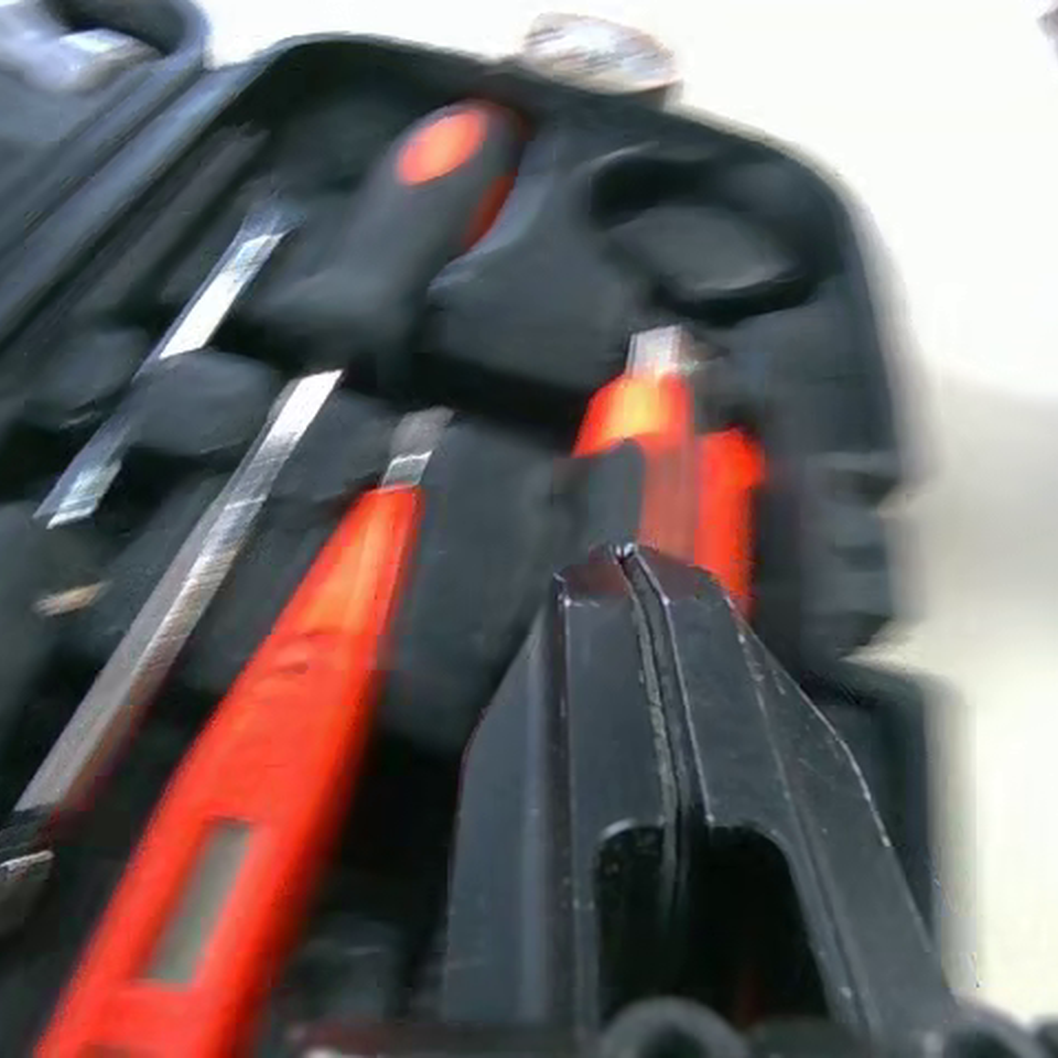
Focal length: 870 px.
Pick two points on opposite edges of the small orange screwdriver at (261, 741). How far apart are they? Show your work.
True span ≈ 1.9 cm
Endpoints: (211, 717), (352, 786)
Apparent span = √((352 − 211)² + (786 − 717)²) = 157 px
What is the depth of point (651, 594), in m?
0.079
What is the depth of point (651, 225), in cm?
18.6
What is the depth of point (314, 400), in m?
0.135
